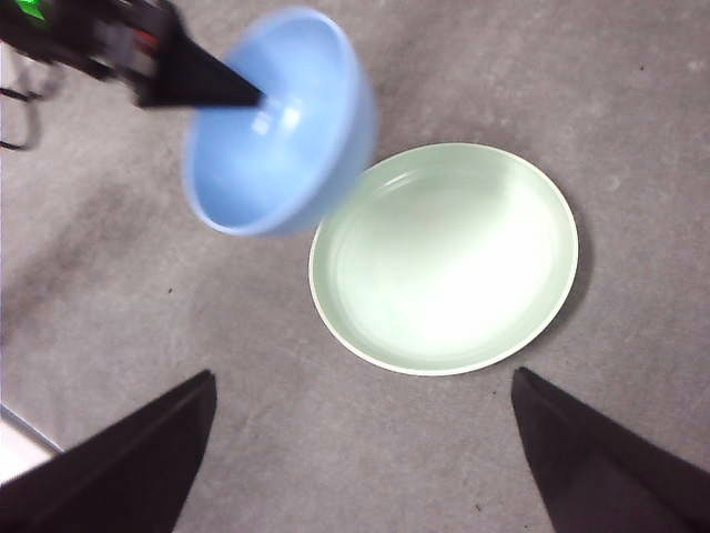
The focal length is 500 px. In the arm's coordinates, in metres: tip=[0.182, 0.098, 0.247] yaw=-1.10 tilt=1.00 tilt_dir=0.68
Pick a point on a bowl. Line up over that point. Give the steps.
Bowl: at (279, 123)
Spot straight below the gripper: (480, 517)
Error right in the image ≈ -0.102 m
Error up in the image ≈ 0.250 m
Image right, in the arm's axes = (cos(yaw), sin(yaw)) = (cos(-1.10), sin(-1.10)) = (0.454, -0.891)
Image up, in the arm's axes = (-sin(yaw), cos(yaw)) = (0.891, 0.454)
Move = error right × image right + error up × image up = -0.102 × (0.454, -0.891) + 0.250 × (0.891, 0.454) = (0.176, 0.204) m
New position = tip + move = (0.182, 0.098) + (0.176, 0.204) = (0.358, 0.302) m
Distance to move = √(0.176² + 0.204²) = 0.269 m
Lined up before the move (within 0.02 m)? 0.269 ≥ 0.02, so no
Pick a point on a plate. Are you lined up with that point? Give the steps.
Plate: at (455, 261)
Spot straight below the gripper: (480, 517)
Error right in the image ≈ 0.005 m, ignoring height (the point only appears left of the landing spot because of the viewpoint)
Error up in the image ≈ 0.176 m
Image right, in the arm's axes = (cos(yaw), sin(yaw)) = (cos(-1.10), sin(-1.10)) = (0.454, -0.891)
Image up, in the arm's axes = (-sin(yaw), cos(yaw)) = (0.891, 0.454)
Move = error right × image right + error up × image up = 0.005 × (0.454, -0.891) + 0.176 × (0.891, 0.454) = (0.159, 0.075) m
New position = tip + move = (0.182, 0.098) + (0.159, 0.075) = (0.341, 0.173) m
Distance to move = √(0.159² + 0.075²) = 0.176 m
Lined up (within 0.02 m)? 0.176 ≥ 0.02, so no
